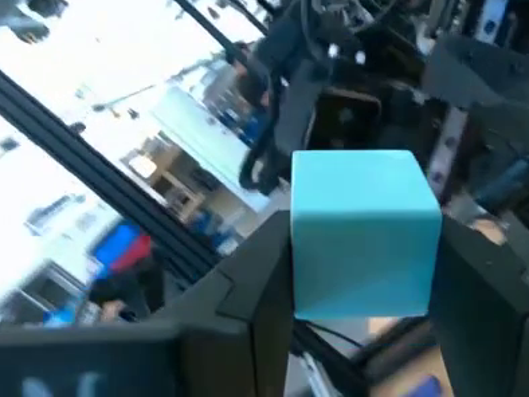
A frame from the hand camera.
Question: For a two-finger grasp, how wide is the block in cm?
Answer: Roughly 3.1 centimeters.

